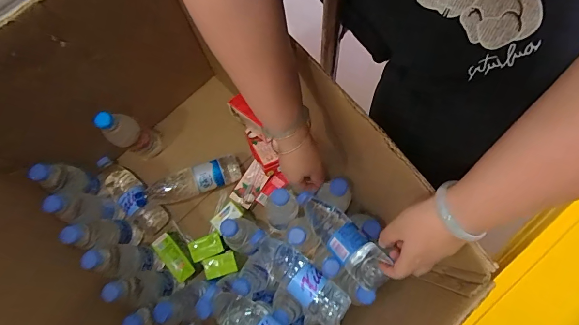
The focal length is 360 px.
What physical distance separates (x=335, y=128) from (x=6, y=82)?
47.4cm

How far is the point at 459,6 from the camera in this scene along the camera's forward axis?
0.300m

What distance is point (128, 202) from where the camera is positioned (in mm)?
792

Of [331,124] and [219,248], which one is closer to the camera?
[331,124]

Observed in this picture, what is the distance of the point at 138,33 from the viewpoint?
67.7 cm

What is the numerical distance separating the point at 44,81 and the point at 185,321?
19.04 inches

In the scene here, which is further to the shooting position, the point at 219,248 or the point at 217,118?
the point at 217,118

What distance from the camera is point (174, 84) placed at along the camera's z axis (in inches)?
33.65

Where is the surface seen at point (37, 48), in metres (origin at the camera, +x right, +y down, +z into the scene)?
(-0.357, -0.162, 0.504)

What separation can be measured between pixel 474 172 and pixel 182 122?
75.0 centimetres

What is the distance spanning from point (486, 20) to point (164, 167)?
806 millimetres

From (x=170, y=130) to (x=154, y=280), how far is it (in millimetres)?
366

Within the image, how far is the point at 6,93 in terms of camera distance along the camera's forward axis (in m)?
0.519

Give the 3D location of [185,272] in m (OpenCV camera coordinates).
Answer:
(-0.222, 0.234, 0.760)

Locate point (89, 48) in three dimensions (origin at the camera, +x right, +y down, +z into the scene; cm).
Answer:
(-33.7, -19.3, 60.1)

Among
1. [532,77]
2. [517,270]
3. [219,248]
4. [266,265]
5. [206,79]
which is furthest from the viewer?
[206,79]

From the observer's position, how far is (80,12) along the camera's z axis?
0.535 meters

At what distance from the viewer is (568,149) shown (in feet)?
0.792

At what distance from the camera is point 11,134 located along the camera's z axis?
1.884 feet

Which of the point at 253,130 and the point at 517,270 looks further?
the point at 253,130

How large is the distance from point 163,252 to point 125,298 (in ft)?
0.401

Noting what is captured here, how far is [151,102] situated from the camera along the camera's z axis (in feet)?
2.744

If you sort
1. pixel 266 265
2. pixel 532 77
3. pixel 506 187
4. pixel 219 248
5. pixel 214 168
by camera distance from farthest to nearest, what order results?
pixel 214 168, pixel 219 248, pixel 266 265, pixel 532 77, pixel 506 187
